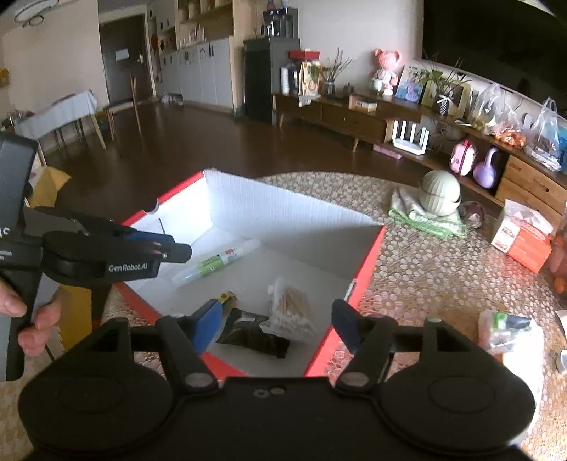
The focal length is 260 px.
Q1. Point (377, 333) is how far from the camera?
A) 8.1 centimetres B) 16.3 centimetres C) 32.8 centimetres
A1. A

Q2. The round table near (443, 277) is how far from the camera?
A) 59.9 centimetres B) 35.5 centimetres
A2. B

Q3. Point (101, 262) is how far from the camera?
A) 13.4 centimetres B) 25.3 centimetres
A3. A

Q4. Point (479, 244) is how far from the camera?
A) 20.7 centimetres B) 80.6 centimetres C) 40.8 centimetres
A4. C

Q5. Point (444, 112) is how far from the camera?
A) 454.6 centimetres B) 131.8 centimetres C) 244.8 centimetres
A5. B

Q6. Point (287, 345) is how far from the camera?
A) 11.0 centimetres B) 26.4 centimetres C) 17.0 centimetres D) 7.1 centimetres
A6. B

